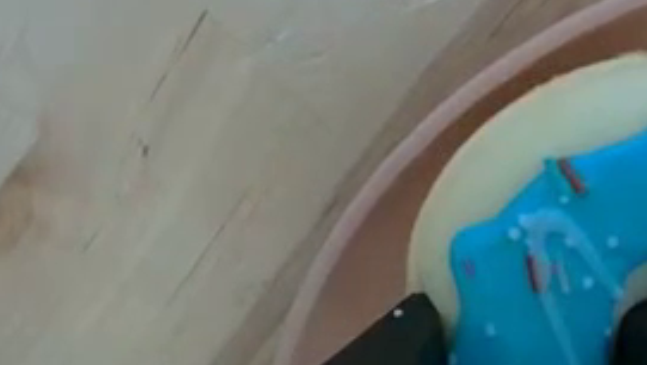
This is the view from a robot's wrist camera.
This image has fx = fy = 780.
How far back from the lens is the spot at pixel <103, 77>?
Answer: 156 mm
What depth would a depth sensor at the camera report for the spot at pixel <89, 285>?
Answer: 170 mm
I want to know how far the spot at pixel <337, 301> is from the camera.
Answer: 155 mm
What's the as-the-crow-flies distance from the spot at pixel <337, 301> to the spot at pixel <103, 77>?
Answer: 62 mm
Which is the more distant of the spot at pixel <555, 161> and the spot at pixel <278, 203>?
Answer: the spot at pixel <278, 203>
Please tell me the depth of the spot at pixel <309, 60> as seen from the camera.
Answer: 143 mm
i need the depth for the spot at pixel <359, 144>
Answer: 145 mm
